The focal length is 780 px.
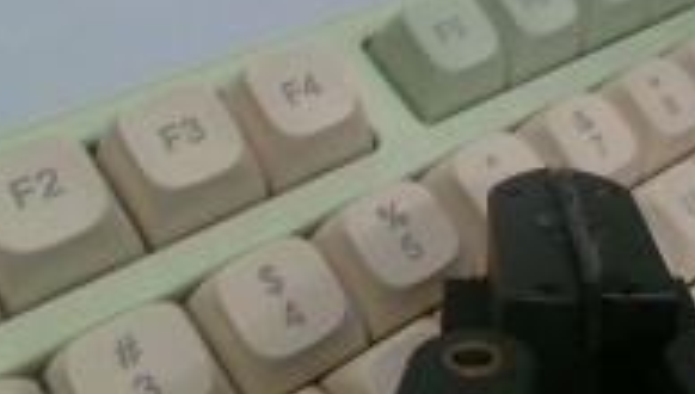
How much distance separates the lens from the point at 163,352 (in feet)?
0.314

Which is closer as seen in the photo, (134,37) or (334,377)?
(334,377)

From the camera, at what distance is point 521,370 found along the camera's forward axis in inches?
2.63

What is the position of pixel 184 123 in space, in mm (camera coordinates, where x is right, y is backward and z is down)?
(-22, -111, -10)

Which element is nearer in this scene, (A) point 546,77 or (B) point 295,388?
(B) point 295,388

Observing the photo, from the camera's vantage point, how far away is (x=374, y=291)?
4.12 inches

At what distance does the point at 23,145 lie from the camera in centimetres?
10.5

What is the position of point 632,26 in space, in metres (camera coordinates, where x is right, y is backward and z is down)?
(0.056, -0.147, -0.033)

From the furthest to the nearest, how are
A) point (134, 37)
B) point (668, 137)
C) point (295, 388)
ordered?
1. point (134, 37)
2. point (668, 137)
3. point (295, 388)

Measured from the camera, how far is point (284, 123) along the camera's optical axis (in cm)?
11.4

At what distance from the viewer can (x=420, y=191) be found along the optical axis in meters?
0.111

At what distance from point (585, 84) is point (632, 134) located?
17mm

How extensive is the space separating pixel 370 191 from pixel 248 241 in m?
0.020

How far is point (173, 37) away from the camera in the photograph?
17.5cm

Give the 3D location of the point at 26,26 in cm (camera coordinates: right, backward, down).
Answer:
(-6.5, -17.3, -3.5)

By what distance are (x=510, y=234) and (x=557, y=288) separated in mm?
11

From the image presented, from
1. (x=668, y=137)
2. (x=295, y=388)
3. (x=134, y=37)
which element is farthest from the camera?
(x=134, y=37)

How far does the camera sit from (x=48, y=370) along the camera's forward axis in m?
0.097

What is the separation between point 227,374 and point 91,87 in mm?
87

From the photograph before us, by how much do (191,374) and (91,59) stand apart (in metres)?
0.095

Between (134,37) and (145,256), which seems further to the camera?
(134,37)

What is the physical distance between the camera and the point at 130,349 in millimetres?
95

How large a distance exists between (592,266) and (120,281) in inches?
2.46
